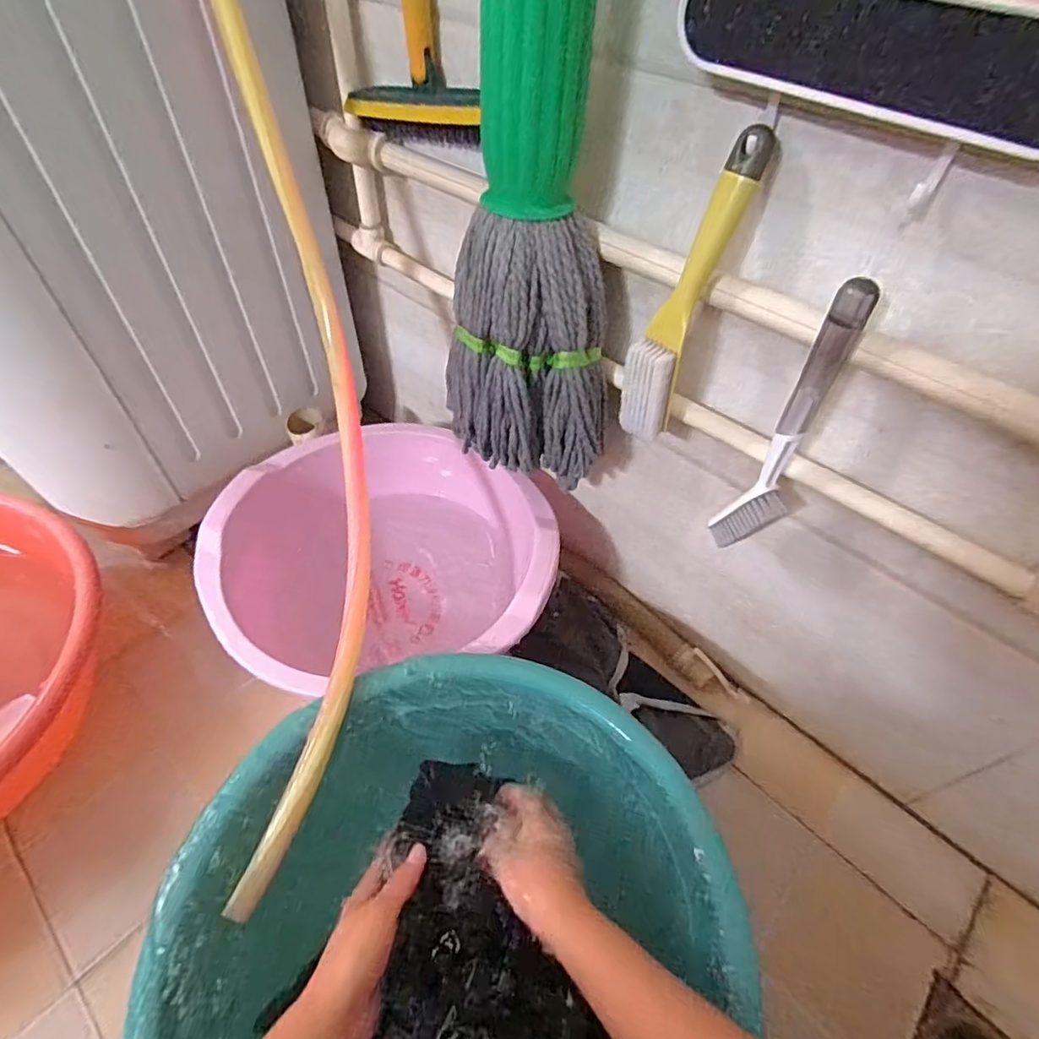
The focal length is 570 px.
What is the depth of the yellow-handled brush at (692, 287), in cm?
42.4
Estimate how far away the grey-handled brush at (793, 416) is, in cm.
42.4
